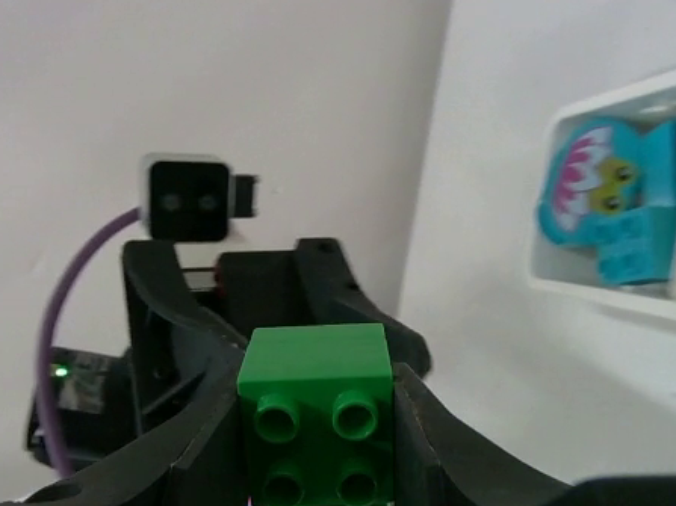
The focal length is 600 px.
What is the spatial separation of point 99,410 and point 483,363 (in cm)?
31.6

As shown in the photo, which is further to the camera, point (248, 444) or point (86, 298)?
point (86, 298)

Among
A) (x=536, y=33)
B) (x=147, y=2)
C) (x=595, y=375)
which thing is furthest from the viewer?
(x=147, y=2)

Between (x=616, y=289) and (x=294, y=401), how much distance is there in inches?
7.68

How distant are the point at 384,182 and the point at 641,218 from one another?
54.4cm

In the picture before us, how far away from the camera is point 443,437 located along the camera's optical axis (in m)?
0.093

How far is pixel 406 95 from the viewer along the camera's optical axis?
777 mm

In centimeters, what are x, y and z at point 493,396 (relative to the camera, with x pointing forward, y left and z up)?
(47.2, -12.5, -11.6)

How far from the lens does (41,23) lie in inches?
26.84

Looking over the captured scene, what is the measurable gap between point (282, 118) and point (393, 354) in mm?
594

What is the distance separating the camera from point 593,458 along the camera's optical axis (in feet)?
1.119

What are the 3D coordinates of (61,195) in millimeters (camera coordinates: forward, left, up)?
(707, 324, 67)

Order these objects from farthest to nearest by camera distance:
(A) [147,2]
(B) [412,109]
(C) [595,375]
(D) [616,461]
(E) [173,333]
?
(B) [412,109] > (A) [147,2] > (C) [595,375] > (D) [616,461] > (E) [173,333]

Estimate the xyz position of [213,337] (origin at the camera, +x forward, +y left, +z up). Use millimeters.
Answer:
(191, 40, -27)

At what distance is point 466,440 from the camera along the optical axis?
91 millimetres

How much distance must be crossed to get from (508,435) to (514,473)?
1.286 ft

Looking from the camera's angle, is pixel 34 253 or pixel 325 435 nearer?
pixel 325 435

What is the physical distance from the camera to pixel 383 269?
0.802 meters

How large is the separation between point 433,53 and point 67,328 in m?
0.571

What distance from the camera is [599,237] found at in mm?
275

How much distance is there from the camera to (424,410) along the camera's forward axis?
10.6 centimetres

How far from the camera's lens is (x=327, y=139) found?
764 mm

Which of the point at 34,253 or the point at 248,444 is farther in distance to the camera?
the point at 34,253
